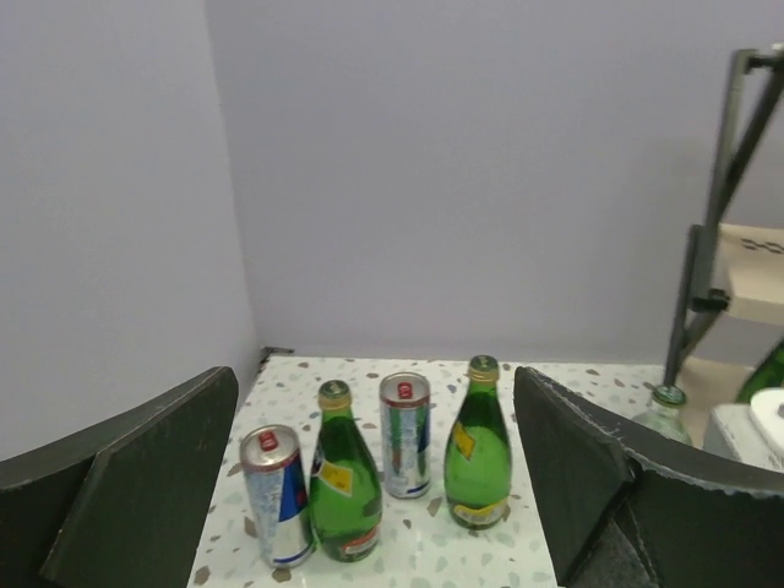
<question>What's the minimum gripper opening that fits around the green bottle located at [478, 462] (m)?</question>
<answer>0.057 m.</answer>
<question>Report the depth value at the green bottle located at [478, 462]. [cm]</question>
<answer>44.4 cm.</answer>
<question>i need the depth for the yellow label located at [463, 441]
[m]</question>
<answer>0.444 m.</answer>
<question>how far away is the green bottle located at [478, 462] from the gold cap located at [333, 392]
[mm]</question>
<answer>157 mm.</answer>
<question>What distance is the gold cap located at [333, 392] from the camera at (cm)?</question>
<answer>39.1 cm.</answer>
